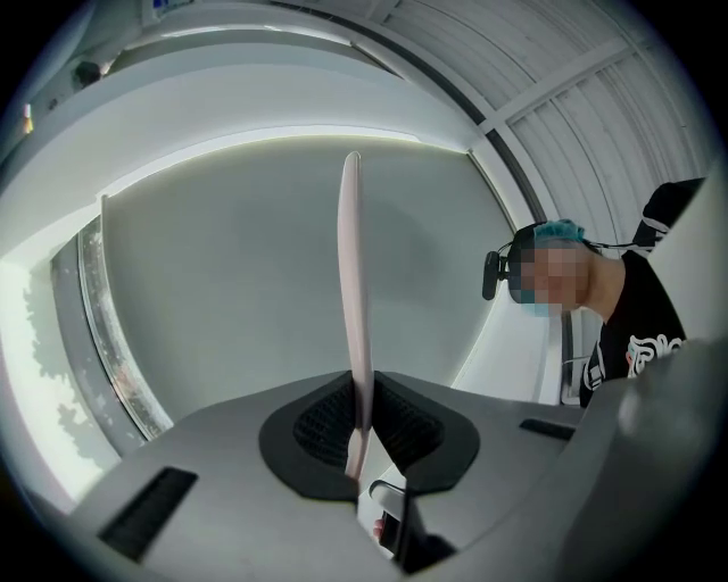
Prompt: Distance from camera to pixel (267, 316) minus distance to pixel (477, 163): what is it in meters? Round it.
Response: -0.78

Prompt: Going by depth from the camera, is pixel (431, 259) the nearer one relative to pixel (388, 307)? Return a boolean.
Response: false

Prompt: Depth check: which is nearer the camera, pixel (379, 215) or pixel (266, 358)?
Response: pixel (266, 358)

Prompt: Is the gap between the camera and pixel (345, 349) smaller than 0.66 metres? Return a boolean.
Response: true

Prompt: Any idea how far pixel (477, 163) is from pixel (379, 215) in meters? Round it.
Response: 1.32

